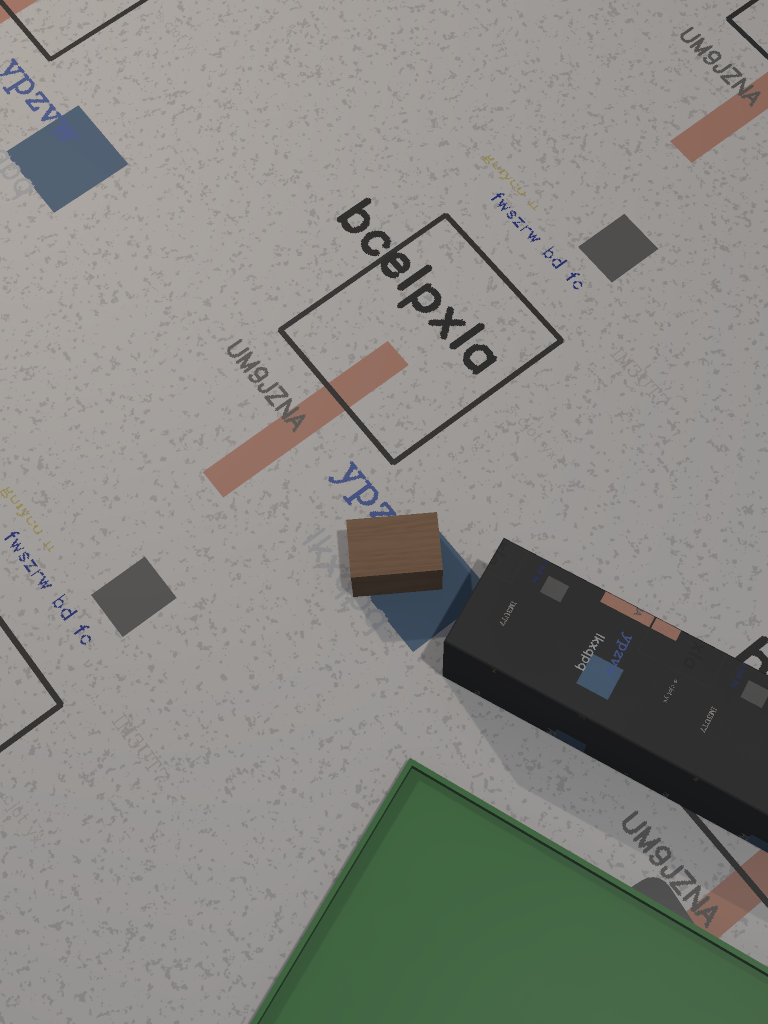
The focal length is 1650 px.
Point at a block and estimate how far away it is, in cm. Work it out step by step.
Position in the image: (395, 554)
Opposite edges: (349, 558), (440, 550)
Apparent size = sqrt((440 - 349)**2 + (558 - 550)**2) = 91 px
Actual size ~ 5.0 cm
Depth = focal length * actual size / apparent size = 1650 * 5.0 / 91 = 90.7 cm
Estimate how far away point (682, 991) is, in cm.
84.0
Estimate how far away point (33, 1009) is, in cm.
84.7
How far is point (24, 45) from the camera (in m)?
1.062
